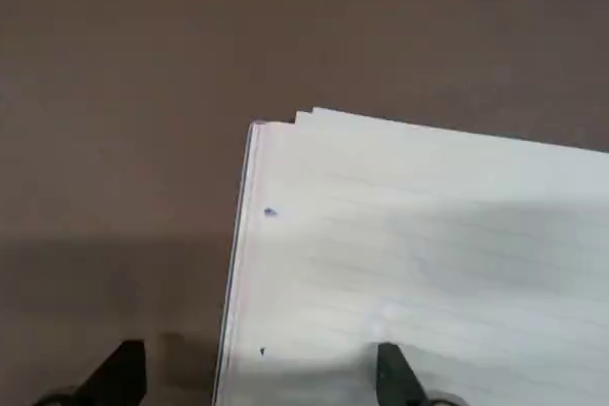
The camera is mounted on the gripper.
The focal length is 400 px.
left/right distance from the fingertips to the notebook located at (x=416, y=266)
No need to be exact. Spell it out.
right: two inches
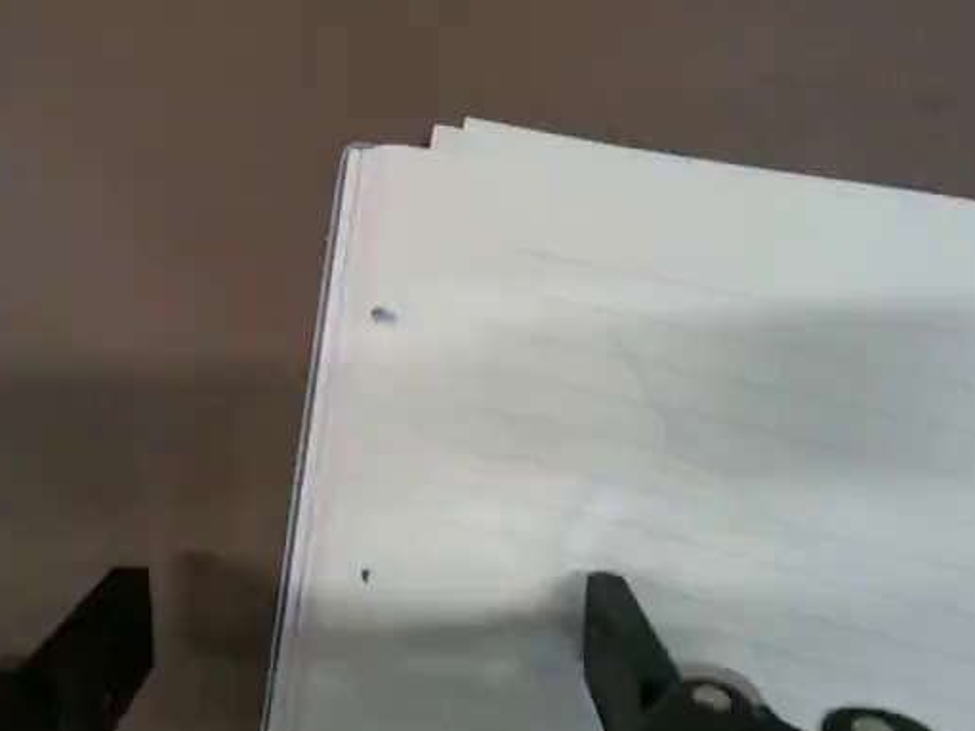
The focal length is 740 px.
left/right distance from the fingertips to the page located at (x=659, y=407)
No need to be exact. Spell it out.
right: two inches
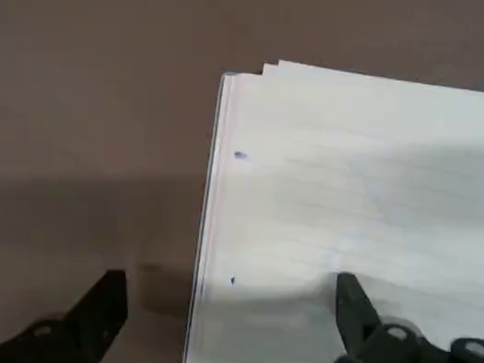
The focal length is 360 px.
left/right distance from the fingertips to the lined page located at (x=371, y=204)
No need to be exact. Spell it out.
right: two inches
